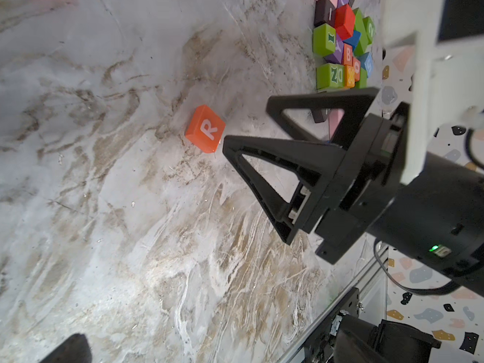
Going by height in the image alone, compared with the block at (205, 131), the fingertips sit lower.
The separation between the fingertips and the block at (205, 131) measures 174 mm.
